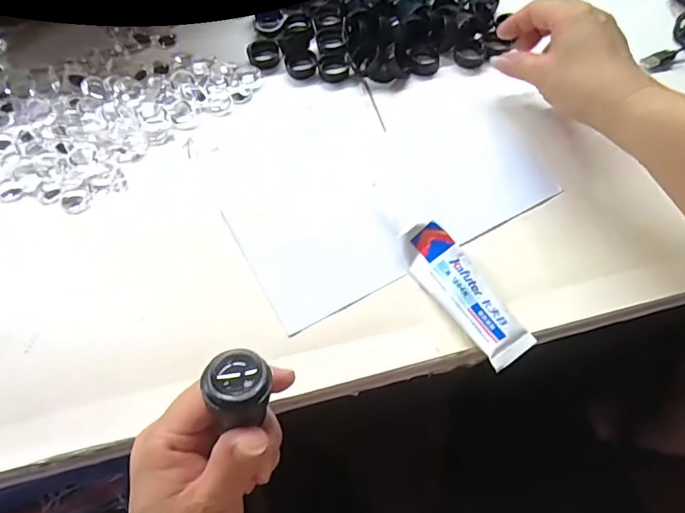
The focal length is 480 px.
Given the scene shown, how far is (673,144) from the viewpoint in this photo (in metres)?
0.299

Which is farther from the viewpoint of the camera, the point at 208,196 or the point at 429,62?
the point at 429,62

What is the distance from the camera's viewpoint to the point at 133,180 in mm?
372

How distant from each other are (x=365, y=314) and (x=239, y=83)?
0.777 feet

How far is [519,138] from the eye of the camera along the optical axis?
391 millimetres

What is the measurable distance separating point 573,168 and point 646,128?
0.224 feet

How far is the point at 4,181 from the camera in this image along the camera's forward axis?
14.32 inches

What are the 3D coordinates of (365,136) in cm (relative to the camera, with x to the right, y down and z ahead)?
(1.9, -9.9, 39.4)

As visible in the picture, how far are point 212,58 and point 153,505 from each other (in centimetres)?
36.1

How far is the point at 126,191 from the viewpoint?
14.46 inches

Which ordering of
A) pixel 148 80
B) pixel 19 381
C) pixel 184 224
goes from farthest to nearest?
pixel 148 80 > pixel 184 224 > pixel 19 381

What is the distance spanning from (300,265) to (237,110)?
0.160 m

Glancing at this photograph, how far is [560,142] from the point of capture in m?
0.382

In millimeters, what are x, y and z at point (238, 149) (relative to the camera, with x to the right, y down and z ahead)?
(-84, -87, 385)

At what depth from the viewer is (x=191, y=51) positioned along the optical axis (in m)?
0.435

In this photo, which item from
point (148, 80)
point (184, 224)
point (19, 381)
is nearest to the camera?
point (19, 381)

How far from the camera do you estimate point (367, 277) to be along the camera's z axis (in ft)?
1.093

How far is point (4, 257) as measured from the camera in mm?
338

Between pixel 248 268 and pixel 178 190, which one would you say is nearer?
pixel 248 268

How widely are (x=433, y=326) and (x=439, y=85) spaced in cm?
23.1

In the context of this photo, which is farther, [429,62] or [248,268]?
[429,62]

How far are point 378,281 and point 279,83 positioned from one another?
0.686ft

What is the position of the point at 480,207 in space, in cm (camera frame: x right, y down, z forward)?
(10.5, -3.7, 36.3)
